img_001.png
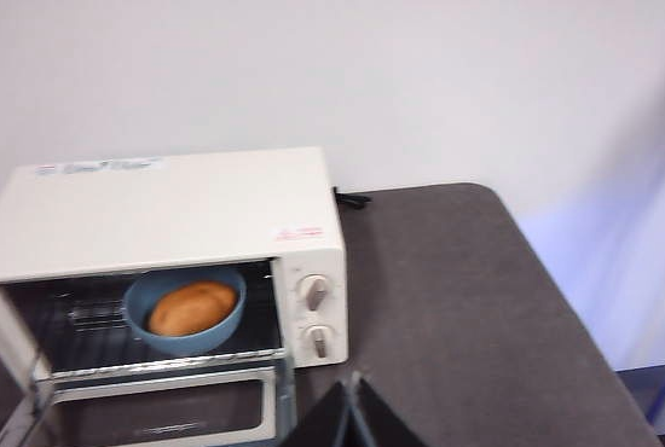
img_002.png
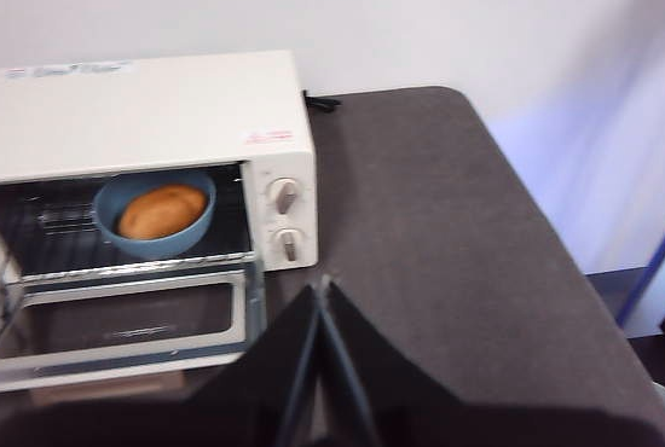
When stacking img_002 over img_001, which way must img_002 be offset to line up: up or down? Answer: down
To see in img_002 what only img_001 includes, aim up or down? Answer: up
